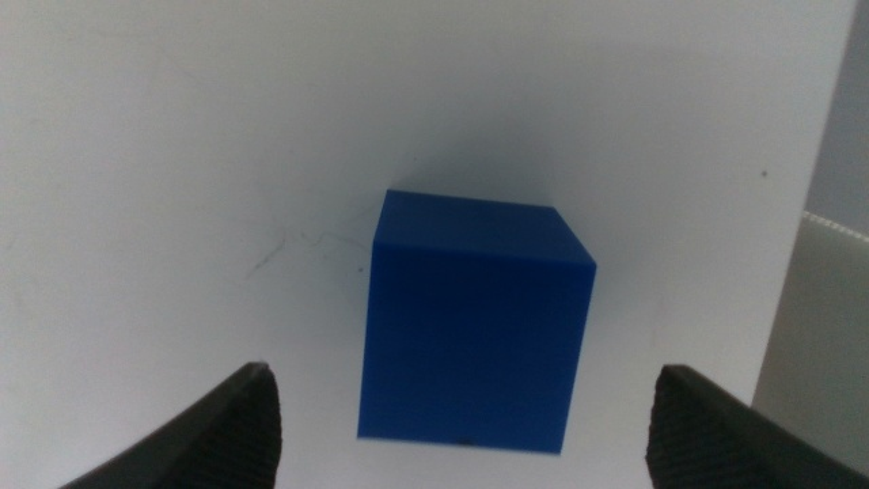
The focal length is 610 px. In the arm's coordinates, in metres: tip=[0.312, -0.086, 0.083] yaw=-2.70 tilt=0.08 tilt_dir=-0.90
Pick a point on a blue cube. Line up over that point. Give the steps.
Blue cube: pixel (474, 319)
Where the gripper would land: (465, 355)
Error right in the picture ≈ 0.002 m
Error up in the picture ≈ 0.008 m
Picture right, in the arm's axes = (cos(yaw), sin(yaw)) = (cos(-2.70), sin(-2.70)) = (-0.904, -0.427)
Picture up, in the arm's axes = (-sin(yaw), cos(yaw)) = (0.427, -0.904)
Move = error right * picture right + error up * picture up = 0.002 * (-0.904, -0.427) + 0.008 * (0.427, -0.904) = (0.002, -0.008) m
Target = tip + move = (0.312, -0.086) + (0.002, -0.008) = (0.314, -0.094) m
Distance to move = sqrt(0.002^2 + (-0.008)^2) = 0.008 m
Lined up to begin with (within 0.02 m)? 0.008 < 0.02, so yes
